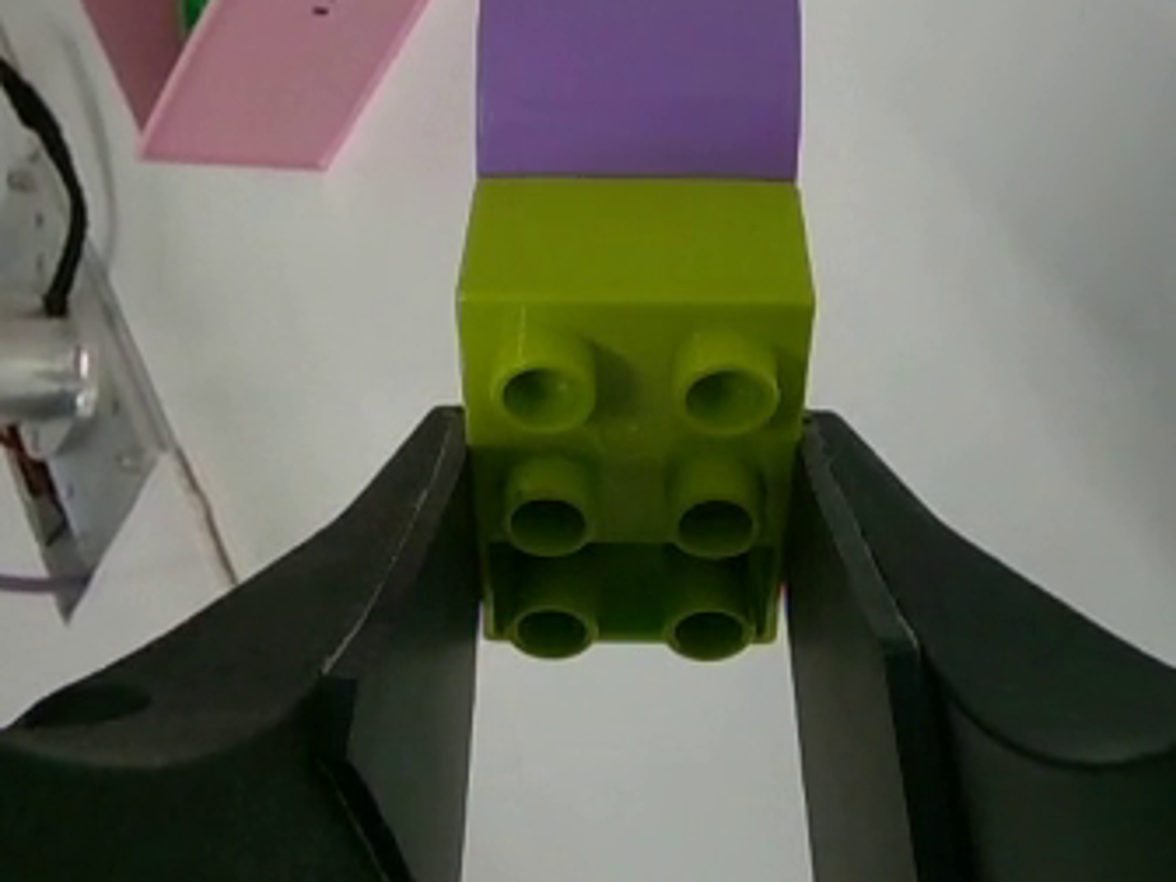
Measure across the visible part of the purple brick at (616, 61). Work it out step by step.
True span ≈ 3.1 cm
Endpoints: (482, 60), (800, 64)
Apparent span = sqrt((800 - 482)^2 + (64 - 60)^2) = 318 px
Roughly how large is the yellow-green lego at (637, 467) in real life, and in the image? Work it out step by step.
True span ≈ 4.6 cm
Endpoints: (637, 180), (637, 638)
Apparent span = 638 - 180 = 458 px
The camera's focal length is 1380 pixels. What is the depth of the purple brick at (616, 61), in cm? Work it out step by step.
Distance from the camera = focal length * true span / apparent span = 1380 * 3.1 / 318 = 13.5 cm
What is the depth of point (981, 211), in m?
0.33
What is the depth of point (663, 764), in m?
0.40
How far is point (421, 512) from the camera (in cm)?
11.0
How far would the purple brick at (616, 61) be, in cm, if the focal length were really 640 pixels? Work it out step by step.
Distance from the camera = focal length * true span / apparent span = 640 * 3.1 / 318 = 6.2 cm
